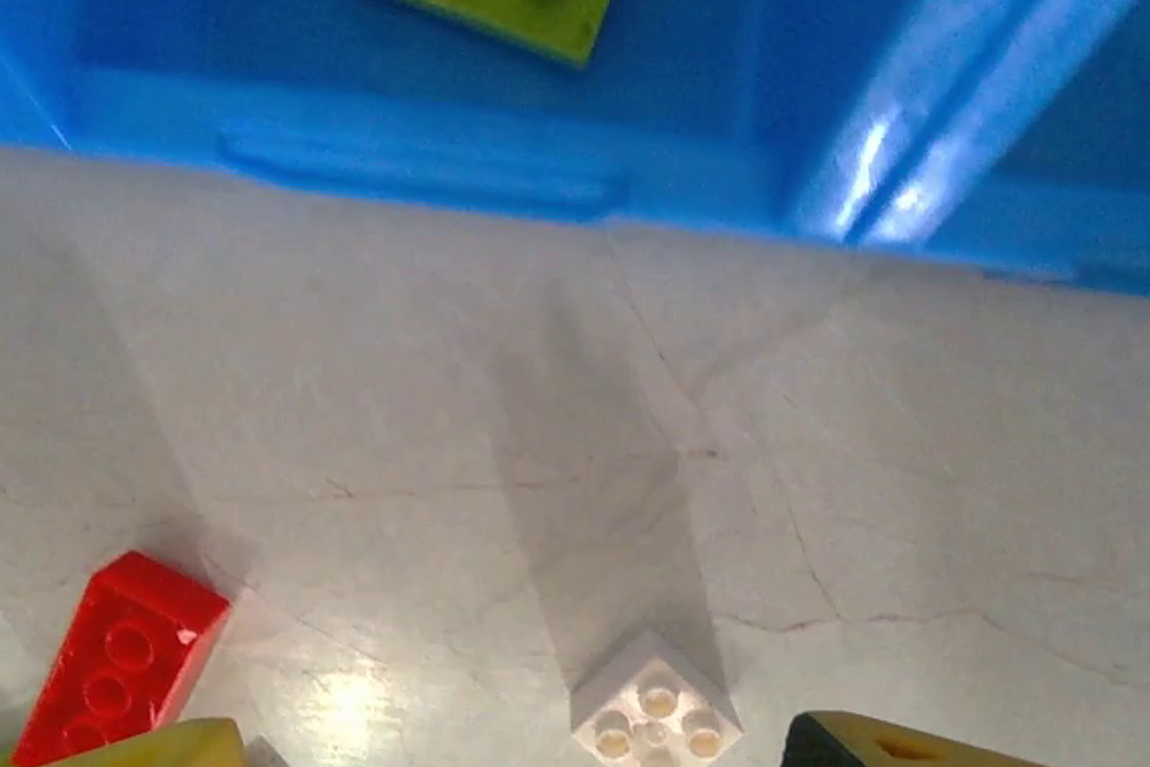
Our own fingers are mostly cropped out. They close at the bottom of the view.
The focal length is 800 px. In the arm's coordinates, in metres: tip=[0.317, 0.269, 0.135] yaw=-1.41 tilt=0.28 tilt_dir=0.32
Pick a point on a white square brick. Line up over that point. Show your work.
White square brick: at (659, 717)
Going straight down, the gripper lands at: (534, 511)
Gap right in the image ≈ 0.031 m
Gap up in the image ≈ -0.048 m
Image right, in the arm's axes = (cos(yaw), sin(yaw)) = (cos(-1.41), sin(-1.41)) = (0.160, -0.987)
Image up, in the arm's axes = (-sin(yaw), cos(yaw)) = (0.987, 0.160)
Move = gap right × image right + gap up × image up = 0.031 × (0.160, -0.987) + (-0.048) × (0.987, 0.160) = (-0.042, -0.038) m
Goal = tip + move = (0.317, 0.269) + (-0.042, -0.038) = (0.275, 0.231) m
Length of the move = √((-0.042)² + (-0.038)²) = 0.057 m
Lined up before the move (within 0.02 m)? 0.057 ≥ 0.02, so no
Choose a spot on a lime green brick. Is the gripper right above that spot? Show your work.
Lime green brick: at (493, 3)
Going straight down, the gripper lands at: (534, 511)
Gap right in the image ≈ -0.008 m
Gap up in the image ≈ 0.120 m
Image right, in the arm's axes = (cos(yaw), sin(yaw)) = (cos(-1.41), sin(-1.41)) = (0.160, -0.987)
Image up, in the arm's axes = (-sin(yaw), cos(yaw)) = (0.987, 0.160)
Move = gap right × image right + gap up × image up = -0.008 × (0.160, -0.987) + 0.120 × (0.987, 0.160) = (0.117, 0.027) m
Goal = tip + move = (0.317, 0.269) + (0.117, 0.027) = (0.434, 0.296) m
Length of the move = √(0.117² + 0.027²) = 0.120 m
Lined up (within 0.02 m)? 0.120 ≥ 0.02, so no
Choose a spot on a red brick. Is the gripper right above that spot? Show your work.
Red brick: at (122, 654)
Going straight down, the gripper lands at: (534, 511)
Gap right in the image ≈ -0.108 m
Gap up in the image ≈ -0.033 m
Image right, in the arm's axes = (cos(yaw), sin(yaw)) = (cos(-1.41), sin(-1.41)) = (0.160, -0.987)
Image up, in the arm's axes = (-sin(yaw), cos(yaw)) = (0.987, 0.160)
Move = gap right × image right + gap up × image up = -0.108 × (0.160, -0.987) + (-0.033) × (0.987, 0.160) = (-0.050, 0.101) m
Goal = tip + move = (0.317, 0.269) + (-0.050, 0.101) = (0.267, 0.370) m
Length of the move = √((-0.050)² + 0.101²) = 0.113 m
Lined up (within 0.02 m)? 0.113 ≥ 0.02, so no
